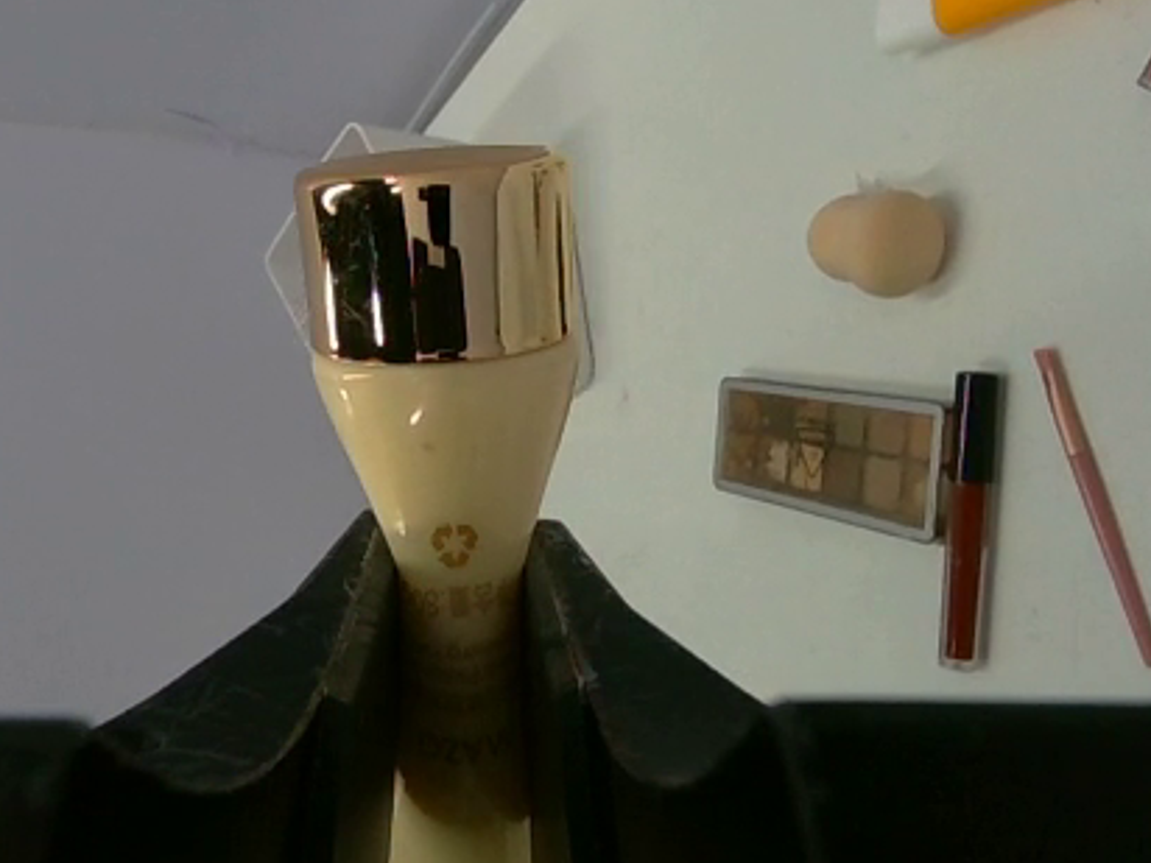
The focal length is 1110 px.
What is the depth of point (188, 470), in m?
0.807
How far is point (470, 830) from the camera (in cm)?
12.5
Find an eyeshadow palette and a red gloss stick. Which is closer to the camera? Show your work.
Eyeshadow palette: pixel (817, 448), depth ~ 44.9 cm
Red gloss stick: pixel (979, 389), depth ~ 37.4 cm
Depths: 37.4 < 44.9
Closer to the camera: red gloss stick
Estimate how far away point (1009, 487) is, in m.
0.372
